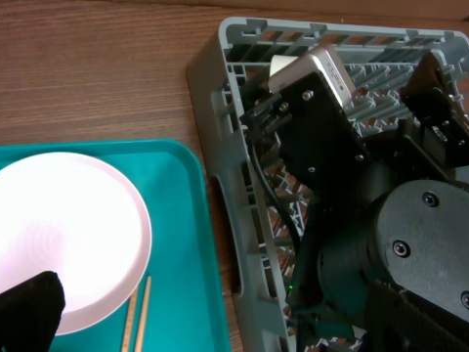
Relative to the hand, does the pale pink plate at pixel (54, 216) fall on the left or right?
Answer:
Left.
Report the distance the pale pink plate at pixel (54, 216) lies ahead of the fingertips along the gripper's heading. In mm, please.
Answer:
218 millimetres.
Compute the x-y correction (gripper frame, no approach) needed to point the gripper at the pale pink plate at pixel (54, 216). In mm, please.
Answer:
Left 175 millimetres, down 118 millimetres.
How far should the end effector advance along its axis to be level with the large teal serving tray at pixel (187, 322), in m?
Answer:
0.191 metres.
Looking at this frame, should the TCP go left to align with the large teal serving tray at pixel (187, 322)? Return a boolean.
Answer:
True
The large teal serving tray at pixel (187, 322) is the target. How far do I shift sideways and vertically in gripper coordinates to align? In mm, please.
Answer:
Left 33 millimetres, down 249 millimetres.
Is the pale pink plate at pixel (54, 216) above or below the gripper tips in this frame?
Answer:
Above.
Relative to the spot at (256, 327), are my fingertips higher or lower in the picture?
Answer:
Higher.
